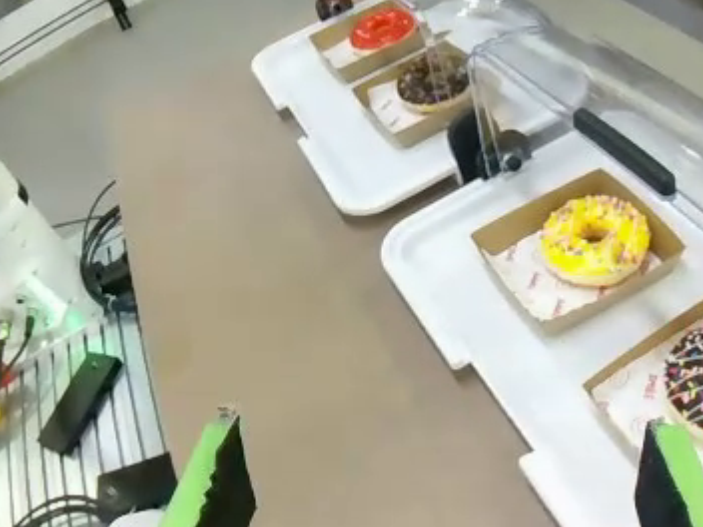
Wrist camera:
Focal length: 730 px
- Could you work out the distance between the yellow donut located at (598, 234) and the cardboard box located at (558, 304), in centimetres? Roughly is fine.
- They're about 8 centimetres apart.
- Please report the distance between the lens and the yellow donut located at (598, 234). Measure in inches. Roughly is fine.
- The depth is 24 inches.
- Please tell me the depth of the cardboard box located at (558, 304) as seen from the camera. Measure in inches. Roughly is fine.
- I'd say 23 inches.
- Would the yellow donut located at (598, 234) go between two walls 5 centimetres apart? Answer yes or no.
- no
